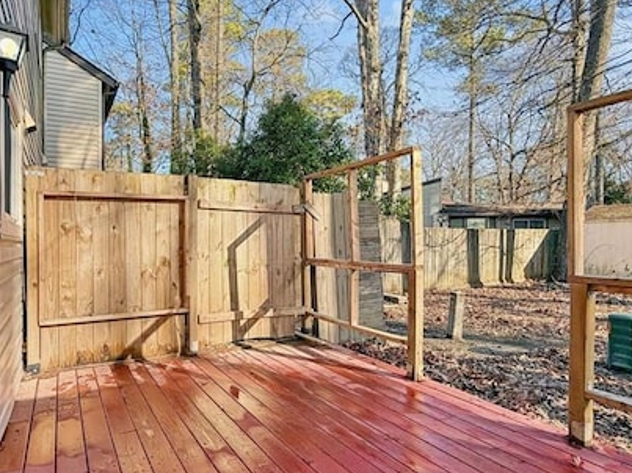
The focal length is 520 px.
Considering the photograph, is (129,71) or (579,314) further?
(129,71)

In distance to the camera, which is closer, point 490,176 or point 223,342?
point 223,342

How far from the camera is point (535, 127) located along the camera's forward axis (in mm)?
11299

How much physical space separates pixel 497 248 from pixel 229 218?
9.60m

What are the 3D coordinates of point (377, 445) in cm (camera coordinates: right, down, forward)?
(31, 110, 269)

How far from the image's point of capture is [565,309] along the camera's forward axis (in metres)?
8.46

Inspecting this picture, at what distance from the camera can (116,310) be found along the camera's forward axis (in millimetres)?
4310

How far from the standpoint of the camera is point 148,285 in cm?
448

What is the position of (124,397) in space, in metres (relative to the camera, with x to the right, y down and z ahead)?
(-1.31, 1.10, 3.41)

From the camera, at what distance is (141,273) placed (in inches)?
175

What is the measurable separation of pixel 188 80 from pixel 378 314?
10833mm

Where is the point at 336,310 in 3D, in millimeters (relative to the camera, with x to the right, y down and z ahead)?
(202, 790, 5455)

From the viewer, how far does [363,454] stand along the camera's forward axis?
2559 mm

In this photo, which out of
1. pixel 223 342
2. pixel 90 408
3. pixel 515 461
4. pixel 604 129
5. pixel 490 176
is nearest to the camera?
pixel 515 461

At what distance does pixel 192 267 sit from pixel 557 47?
6959 mm

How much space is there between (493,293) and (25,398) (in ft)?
30.4

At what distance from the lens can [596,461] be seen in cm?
257

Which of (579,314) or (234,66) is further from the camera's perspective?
(234,66)

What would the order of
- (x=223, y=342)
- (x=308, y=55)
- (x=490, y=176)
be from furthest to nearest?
(x=490, y=176)
(x=308, y=55)
(x=223, y=342)

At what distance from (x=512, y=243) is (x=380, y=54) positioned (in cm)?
575

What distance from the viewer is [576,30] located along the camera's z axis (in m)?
8.41

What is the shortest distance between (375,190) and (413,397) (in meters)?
6.56

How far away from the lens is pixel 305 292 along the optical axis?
5.37m
